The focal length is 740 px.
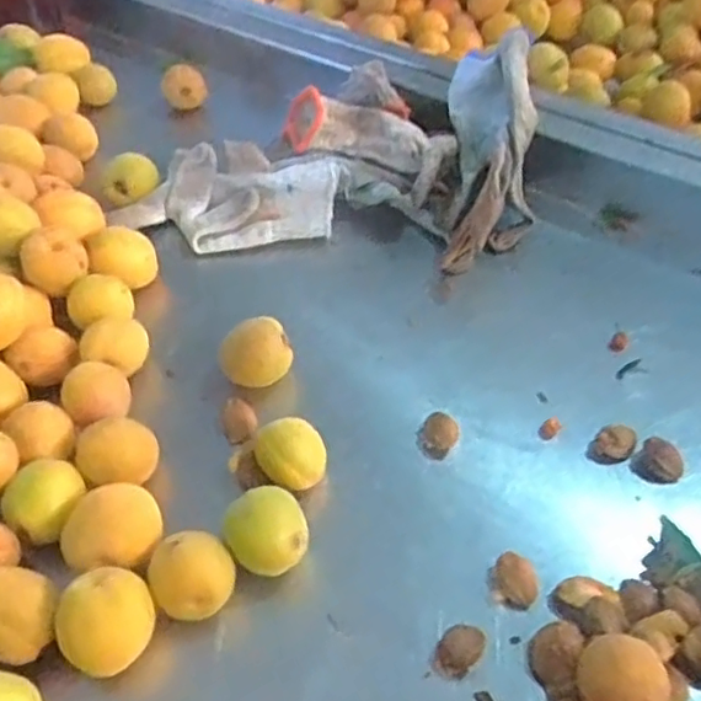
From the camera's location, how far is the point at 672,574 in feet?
1.188

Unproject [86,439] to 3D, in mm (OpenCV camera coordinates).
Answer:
(-140, 47, 393)

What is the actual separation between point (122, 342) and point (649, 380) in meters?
0.326

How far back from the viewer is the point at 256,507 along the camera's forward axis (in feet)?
1.154

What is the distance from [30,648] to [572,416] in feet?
1.008

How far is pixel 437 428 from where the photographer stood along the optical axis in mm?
427

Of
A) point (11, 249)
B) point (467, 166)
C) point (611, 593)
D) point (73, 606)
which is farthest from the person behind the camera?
point (467, 166)

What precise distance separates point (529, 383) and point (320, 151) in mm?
246

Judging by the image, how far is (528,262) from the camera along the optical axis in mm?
535

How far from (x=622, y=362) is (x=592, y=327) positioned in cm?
3.2

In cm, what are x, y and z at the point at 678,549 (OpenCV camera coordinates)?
(16.7, 10.1, 37.6)

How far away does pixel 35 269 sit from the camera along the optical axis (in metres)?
0.472

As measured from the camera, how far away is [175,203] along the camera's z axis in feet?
1.852

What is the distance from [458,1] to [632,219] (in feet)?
1.200

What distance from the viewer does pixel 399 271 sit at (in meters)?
0.538

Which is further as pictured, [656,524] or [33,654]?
[656,524]

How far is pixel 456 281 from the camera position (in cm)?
53.0

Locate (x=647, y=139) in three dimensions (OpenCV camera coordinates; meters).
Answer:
(0.231, -0.164, 0.575)

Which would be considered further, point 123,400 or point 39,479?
point 123,400

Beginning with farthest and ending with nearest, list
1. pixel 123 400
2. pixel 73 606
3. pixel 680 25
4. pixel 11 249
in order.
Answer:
pixel 680 25 → pixel 11 249 → pixel 123 400 → pixel 73 606

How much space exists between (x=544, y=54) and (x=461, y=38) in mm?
141

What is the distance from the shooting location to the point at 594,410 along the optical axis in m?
0.443

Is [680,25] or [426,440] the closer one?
[426,440]
